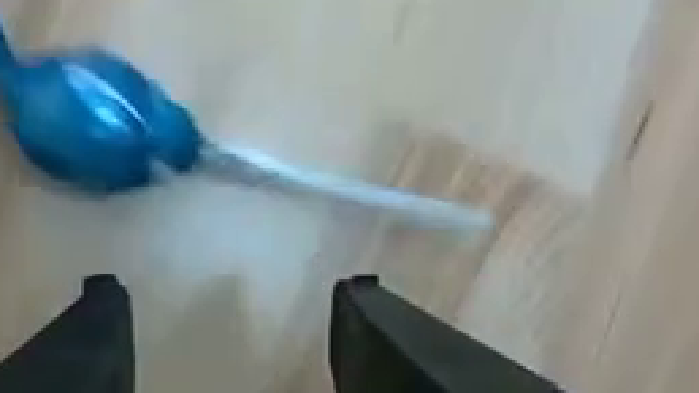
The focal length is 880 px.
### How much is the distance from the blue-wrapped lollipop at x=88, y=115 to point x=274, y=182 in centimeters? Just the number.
3.4

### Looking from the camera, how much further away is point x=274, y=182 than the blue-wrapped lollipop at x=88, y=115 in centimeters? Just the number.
2.3

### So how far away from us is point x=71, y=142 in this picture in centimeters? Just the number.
11.6

